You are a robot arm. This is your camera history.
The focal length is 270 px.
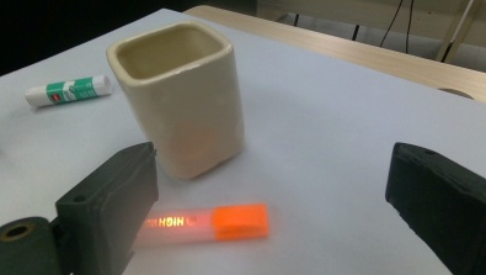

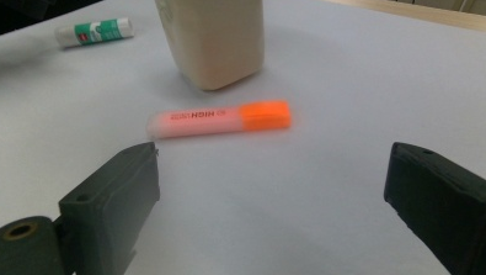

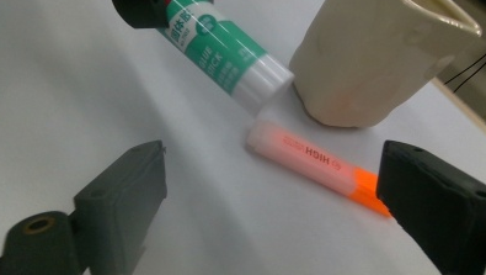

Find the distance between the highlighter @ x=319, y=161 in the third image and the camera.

around 7.2 inches

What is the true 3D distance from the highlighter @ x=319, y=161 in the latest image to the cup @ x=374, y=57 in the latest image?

around 3.0 inches

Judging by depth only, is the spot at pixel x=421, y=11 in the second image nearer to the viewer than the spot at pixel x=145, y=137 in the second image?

no

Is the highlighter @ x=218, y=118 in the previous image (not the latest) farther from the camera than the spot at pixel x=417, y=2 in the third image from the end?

no

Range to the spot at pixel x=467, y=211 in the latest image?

around 2.5 inches

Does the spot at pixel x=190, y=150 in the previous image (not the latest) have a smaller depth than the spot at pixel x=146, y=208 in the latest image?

no

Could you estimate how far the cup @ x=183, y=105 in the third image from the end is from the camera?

around 7.3 inches

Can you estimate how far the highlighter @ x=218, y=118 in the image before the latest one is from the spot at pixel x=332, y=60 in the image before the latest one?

around 5.9 inches

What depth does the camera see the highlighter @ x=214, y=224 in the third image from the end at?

around 7.7 inches

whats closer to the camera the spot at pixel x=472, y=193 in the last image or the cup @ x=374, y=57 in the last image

the spot at pixel x=472, y=193 in the last image

